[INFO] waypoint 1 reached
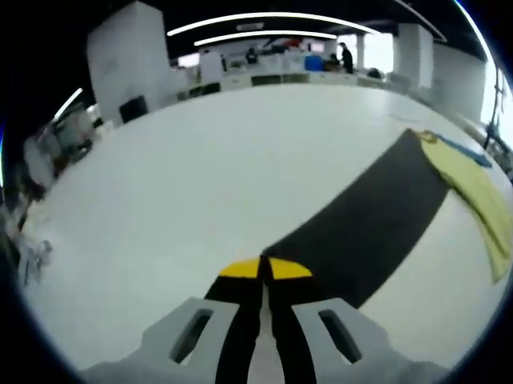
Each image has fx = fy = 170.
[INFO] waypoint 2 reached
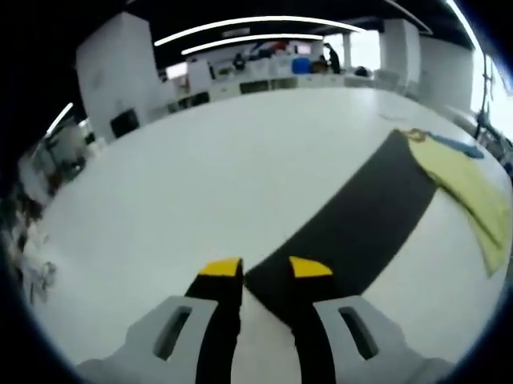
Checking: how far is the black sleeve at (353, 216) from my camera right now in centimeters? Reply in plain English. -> Measured from the camera, the black sleeve at (353, 216) is 17.2 cm away.
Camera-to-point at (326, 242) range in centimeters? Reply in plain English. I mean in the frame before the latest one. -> Measured from the camera, the point at (326, 242) is 12.9 cm away.
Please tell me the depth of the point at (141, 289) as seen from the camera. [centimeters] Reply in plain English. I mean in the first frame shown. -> The camera is separated from the point at (141, 289) by 10.6 cm.
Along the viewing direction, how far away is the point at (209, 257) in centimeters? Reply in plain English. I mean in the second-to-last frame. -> The z-distance from the camera to the point at (209, 257) is 13.5 cm.
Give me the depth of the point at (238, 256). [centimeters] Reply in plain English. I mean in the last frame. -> The point at (238, 256) is at a depth of 15.7 cm.
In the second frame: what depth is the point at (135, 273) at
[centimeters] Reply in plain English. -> In camera coordinates, the point at (135, 273) has a depth of 14.1 cm.
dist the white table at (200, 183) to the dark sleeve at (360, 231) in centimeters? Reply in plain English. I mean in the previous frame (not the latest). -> The real-world distance between the white table at (200, 183) and the dark sleeve at (360, 231) is approximately 19.3 cm.
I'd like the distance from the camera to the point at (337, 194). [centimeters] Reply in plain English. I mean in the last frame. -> Seen from the camera, the point at (337, 194) lies at a depth of 20.1 cm.
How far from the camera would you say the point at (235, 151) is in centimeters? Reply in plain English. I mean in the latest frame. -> Seen from the camera, the point at (235, 151) lies at a depth of 32.2 cm.
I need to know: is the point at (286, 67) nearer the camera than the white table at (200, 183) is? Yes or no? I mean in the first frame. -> No
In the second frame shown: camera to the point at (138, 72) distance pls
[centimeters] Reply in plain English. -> Along the camera's viewing axis, the point at (138, 72) is 151.8 cm out.
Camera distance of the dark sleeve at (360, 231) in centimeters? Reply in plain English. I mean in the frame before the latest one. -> The image puts the dark sleeve at (360, 231) at a depth of 13.1 cm.
